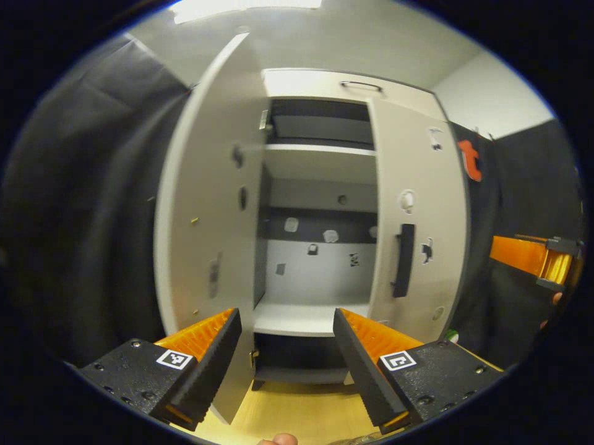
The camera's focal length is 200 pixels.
camera-to-cabinet at [322, 83] distance	383 millimetres
camera-to-pale floor panel at [303, 318] distance	426 millimetres
camera-to-spot at [276, 326] distance	370 millimetres
camera-to-spot at [276, 199] distance	644 millimetres
camera-to-shelf at [320, 149] distance	404 millimetres
